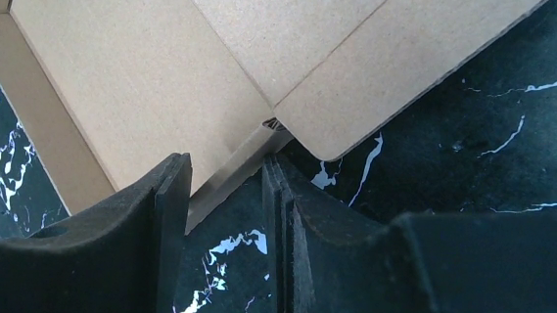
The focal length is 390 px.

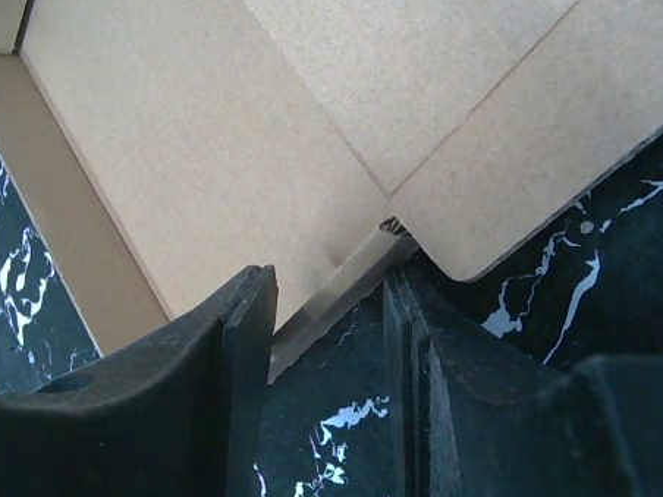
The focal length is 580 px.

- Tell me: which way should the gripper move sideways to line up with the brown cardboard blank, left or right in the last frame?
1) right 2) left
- 2) left
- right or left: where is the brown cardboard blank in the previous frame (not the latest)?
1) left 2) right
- 1) left
